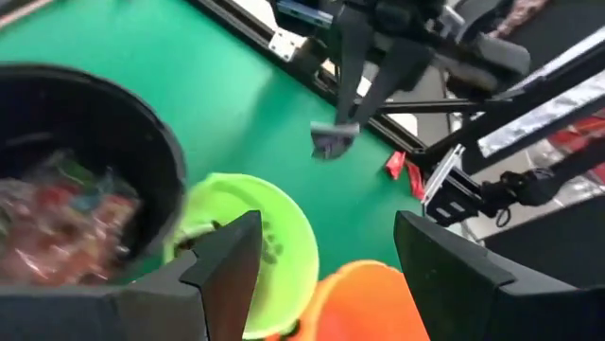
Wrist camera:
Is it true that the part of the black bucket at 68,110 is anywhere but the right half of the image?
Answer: yes
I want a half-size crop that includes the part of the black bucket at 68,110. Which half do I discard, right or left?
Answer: right
